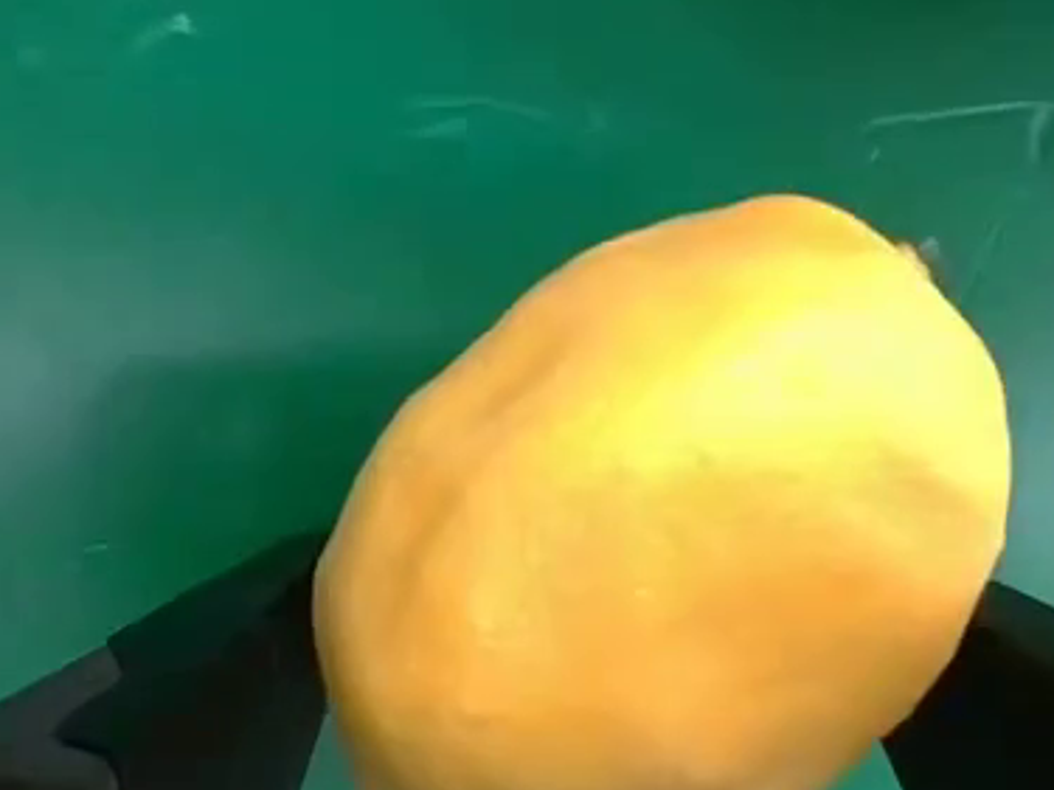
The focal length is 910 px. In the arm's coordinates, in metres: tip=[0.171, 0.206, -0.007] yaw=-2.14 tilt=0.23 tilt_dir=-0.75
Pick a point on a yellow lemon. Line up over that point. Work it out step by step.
Yellow lemon: pixel (664, 538)
Going straight down, the gripper lands at: (601, 577)
Error right in the picture ≈ -0.001 m
Error up in the picture ≈ 0.014 m
Picture right, in the arm's axes = (cos(yaw), sin(yaw)) = (cos(-2.14), sin(-2.14)) = (-0.539, -0.842)
Picture up, in the arm's axes = (-sin(yaw), cos(yaw)) = (0.842, -0.539)
Move = error right × picture right + error up × picture up = -0.001 × (-0.539, -0.842) + 0.014 × (0.842, -0.539) = (0.012, -0.007) m
Goal = tip + move = (0.171, 0.206) + (0.012, -0.007) = (0.183, 0.199) m
Distance to move = √(0.012² + (-0.007)²) = 0.014 m
Lined up before moving (within 0.02 m)? 0.014 < 0.02, so yes
